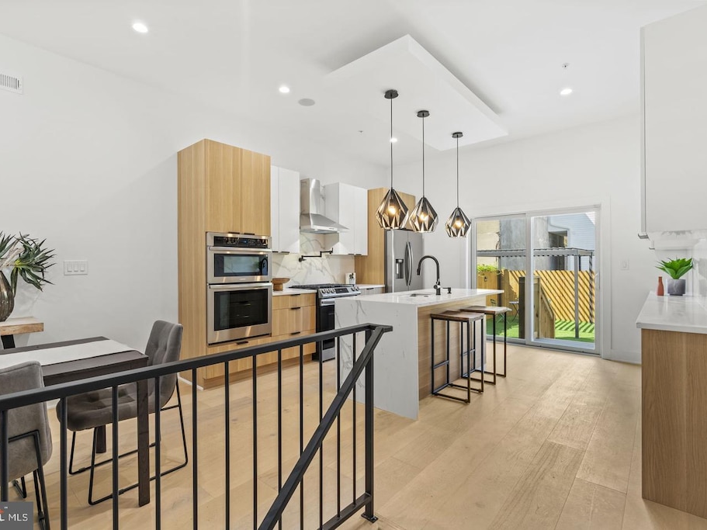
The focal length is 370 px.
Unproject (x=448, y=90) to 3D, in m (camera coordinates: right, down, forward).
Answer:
(0.81, -1.48, 3.15)

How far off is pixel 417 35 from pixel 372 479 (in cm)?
301

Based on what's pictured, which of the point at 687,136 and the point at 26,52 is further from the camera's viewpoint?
the point at 26,52

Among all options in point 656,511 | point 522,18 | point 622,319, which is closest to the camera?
point 656,511

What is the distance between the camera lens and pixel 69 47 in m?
2.96

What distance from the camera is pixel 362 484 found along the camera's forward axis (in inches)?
79.5

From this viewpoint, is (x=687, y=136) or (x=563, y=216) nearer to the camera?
(x=687, y=136)

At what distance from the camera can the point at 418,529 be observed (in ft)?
5.49

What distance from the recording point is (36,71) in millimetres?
2937

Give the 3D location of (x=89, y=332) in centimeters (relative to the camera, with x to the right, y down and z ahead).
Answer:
(-234, 60, 321)

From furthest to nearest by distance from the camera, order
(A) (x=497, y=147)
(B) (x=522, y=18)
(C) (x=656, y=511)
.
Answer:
1. (A) (x=497, y=147)
2. (B) (x=522, y=18)
3. (C) (x=656, y=511)

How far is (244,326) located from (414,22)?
3.06 metres

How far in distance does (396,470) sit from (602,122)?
4770 mm

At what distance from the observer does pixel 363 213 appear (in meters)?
5.67

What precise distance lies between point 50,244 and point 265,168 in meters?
2.07

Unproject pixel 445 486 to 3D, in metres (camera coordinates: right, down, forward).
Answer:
(0.50, 1.19, 2.00)

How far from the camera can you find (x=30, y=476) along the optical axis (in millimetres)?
2039

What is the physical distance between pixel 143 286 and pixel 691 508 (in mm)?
4155

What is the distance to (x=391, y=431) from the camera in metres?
2.65

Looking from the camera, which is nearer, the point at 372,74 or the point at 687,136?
the point at 687,136

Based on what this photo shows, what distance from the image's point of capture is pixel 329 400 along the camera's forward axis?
3220mm

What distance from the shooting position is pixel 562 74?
11.4ft

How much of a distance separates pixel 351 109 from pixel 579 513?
12.7 feet
